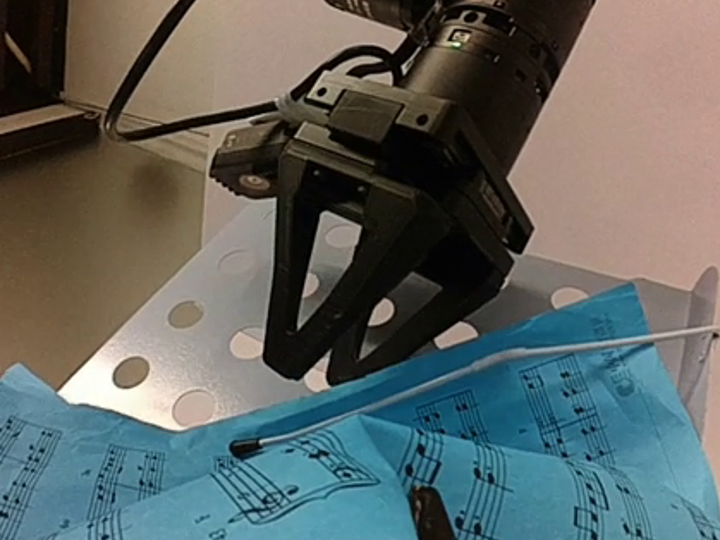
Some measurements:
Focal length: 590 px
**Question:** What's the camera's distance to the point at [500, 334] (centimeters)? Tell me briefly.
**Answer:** Depth: 20.8 centimeters.

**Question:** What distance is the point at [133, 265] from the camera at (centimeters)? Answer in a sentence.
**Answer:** That's 103.6 centimeters.

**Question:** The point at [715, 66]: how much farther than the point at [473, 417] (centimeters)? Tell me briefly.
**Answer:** Just about 22.9 centimeters.

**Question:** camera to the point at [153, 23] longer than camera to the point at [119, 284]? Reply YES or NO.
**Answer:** YES

